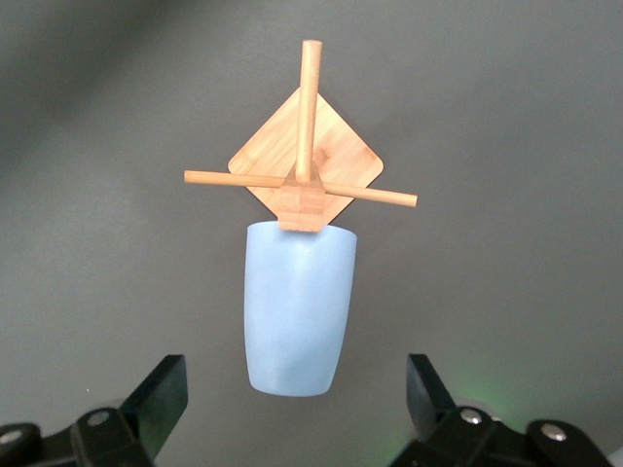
Prompt: What depth does the camera see pixel (x=302, y=347) at (inches)?
Response: approx. 9.1 inches

Prompt: How far does the camera sit from the rack post at (x=304, y=198) (inches)?
Response: approx. 8.1 inches

Prompt: Relative to the camera, is the cup farther off than pixel (x=108, y=266)? (Y/N)
Response: N

